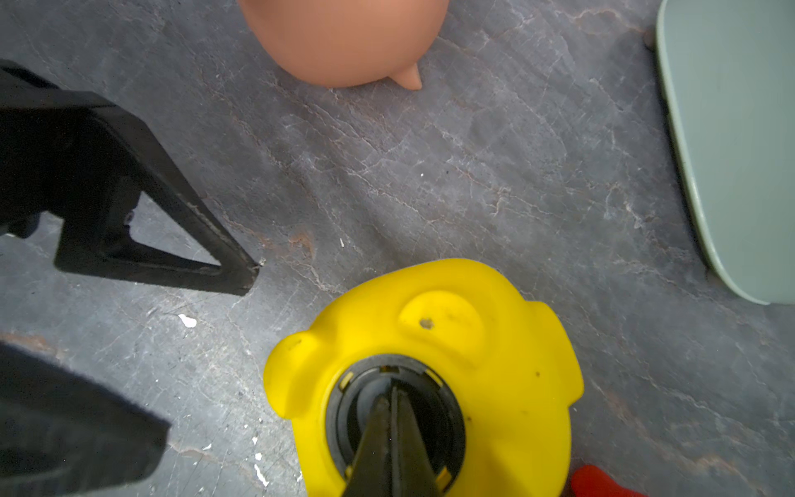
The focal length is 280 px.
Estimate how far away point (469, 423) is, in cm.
8.7
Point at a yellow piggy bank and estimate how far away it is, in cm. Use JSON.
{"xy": [508, 344], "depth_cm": 9.0}
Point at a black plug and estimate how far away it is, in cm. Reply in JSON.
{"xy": [340, 413], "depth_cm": 9.3}
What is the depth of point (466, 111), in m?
0.206
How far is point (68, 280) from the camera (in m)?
0.168
